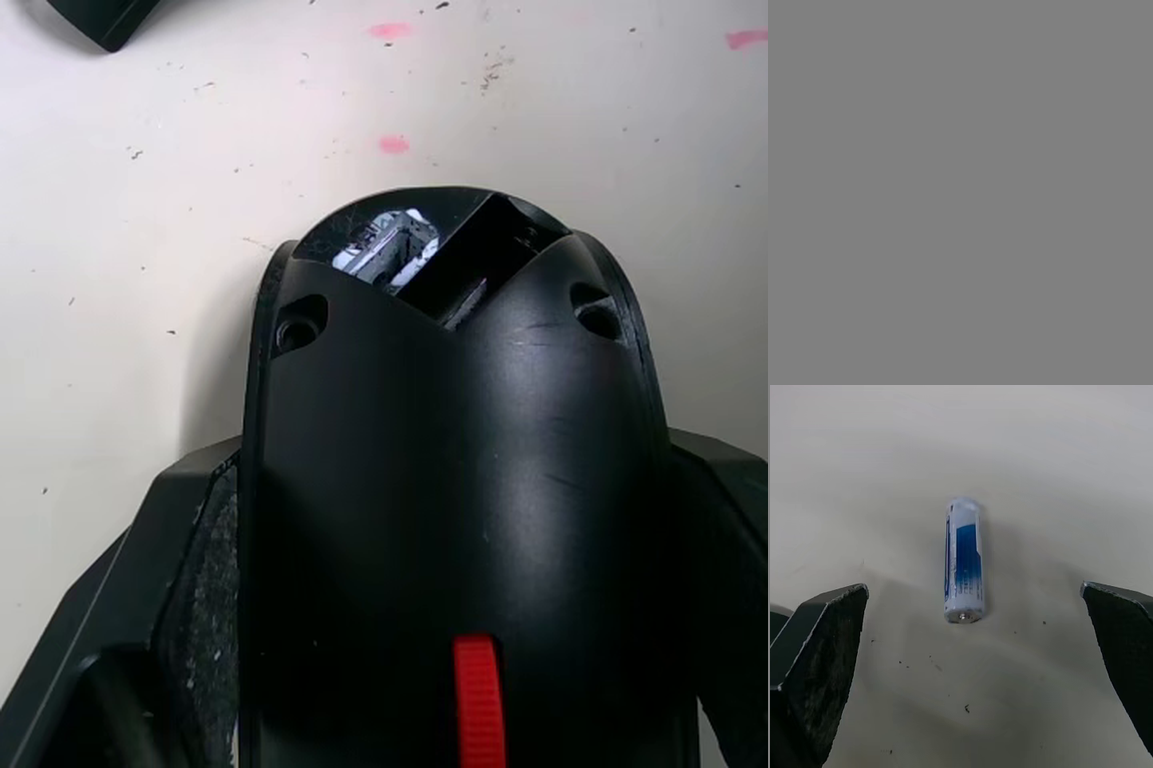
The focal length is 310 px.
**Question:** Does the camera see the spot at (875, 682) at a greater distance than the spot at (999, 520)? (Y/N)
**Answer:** N.

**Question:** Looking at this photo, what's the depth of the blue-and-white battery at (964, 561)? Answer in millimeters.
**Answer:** 111 mm.

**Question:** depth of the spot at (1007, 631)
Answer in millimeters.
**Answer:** 108 mm.

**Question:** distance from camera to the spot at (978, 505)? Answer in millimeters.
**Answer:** 136 mm.

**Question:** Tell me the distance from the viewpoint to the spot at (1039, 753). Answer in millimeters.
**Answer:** 87 mm.

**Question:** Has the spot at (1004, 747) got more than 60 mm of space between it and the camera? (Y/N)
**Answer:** Y.

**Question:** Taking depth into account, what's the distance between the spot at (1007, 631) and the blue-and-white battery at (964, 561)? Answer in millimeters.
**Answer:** 28 mm.

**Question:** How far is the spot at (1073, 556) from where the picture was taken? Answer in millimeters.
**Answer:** 124 mm.

